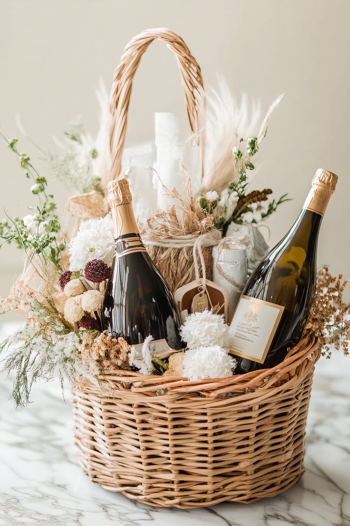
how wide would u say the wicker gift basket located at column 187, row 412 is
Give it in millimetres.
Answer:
267 millimetres
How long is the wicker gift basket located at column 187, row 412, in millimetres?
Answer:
525 millimetres
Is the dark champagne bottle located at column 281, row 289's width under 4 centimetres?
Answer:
No
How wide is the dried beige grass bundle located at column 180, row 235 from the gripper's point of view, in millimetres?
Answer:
101 millimetres
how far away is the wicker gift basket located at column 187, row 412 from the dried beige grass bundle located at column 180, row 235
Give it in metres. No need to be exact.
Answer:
0.24 metres
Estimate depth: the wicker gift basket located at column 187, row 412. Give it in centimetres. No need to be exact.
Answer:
72 centimetres
